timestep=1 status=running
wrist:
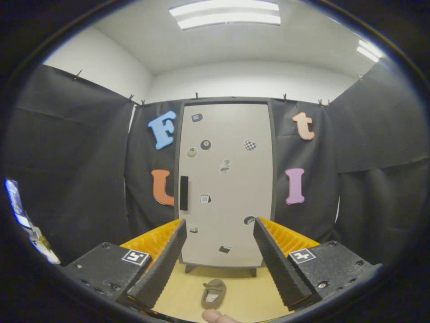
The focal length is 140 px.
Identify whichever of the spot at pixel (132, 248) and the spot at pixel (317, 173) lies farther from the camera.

the spot at pixel (317, 173)

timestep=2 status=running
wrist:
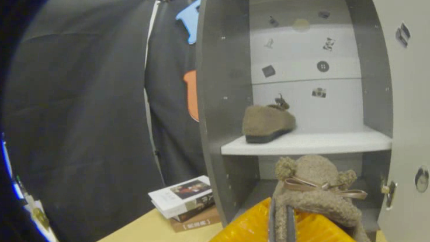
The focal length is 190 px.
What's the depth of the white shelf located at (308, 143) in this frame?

13.1 in

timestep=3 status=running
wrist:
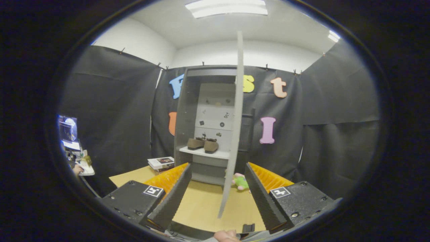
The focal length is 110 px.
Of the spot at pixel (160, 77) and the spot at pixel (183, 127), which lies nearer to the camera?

the spot at pixel (183, 127)

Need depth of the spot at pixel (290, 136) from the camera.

37.8 in

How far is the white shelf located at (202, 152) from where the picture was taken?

26.0 in

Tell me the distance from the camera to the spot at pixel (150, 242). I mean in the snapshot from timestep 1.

3.4 in

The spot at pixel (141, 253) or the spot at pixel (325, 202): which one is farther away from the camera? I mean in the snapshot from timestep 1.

the spot at pixel (325, 202)

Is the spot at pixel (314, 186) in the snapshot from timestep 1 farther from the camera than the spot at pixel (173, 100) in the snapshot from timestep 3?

nope

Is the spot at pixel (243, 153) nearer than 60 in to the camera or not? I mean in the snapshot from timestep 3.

yep

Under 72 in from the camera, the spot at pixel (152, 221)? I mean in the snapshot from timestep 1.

yep

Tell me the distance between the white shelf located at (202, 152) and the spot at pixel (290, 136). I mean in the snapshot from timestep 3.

36.7 in

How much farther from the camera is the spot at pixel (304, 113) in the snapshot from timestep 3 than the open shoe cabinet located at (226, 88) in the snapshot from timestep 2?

19.3 in

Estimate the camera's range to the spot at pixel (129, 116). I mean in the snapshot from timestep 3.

36.1 in

